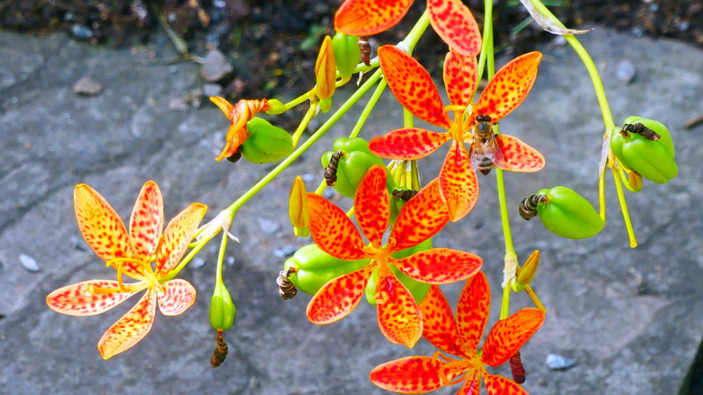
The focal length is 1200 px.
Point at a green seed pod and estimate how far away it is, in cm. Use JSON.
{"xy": [318, 268], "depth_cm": 29.6}
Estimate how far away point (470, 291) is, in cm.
29.3
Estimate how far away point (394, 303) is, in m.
0.28
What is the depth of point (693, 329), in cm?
40.3
